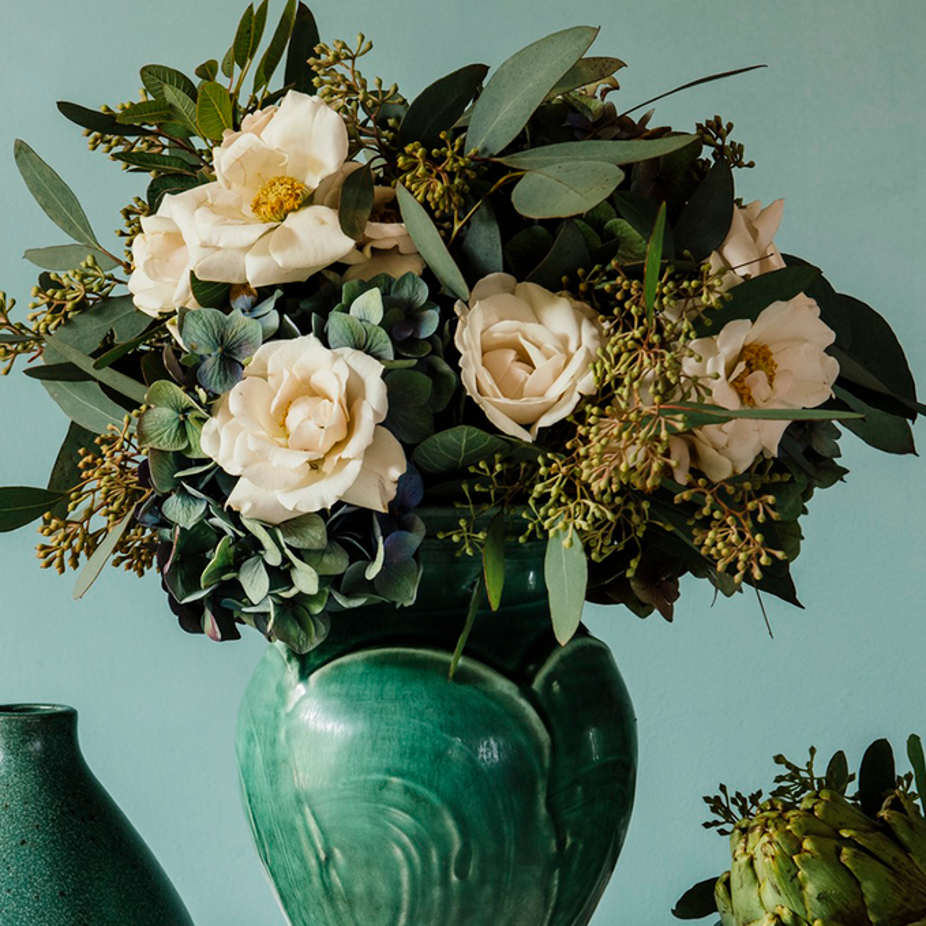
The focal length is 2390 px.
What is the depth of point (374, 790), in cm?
106.1
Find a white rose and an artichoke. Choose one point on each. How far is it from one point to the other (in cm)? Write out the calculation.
White rose: pixel (304, 431), depth ≈ 98.4 cm
Artichoke: pixel (842, 887), depth ≈ 103.6 cm
Gap across the image ≈ 30.0 cm
Depth gap = 103.6 − 98.4 = 5.2 cm
Straight-line distance = √(gap across the image² + depth gap²) = √(30.0² + 5.2²) = 30.4 cm
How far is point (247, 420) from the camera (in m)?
0.996
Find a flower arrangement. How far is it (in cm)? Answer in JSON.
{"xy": [424, 344], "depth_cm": 101.2}
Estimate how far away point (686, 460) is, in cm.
102.0
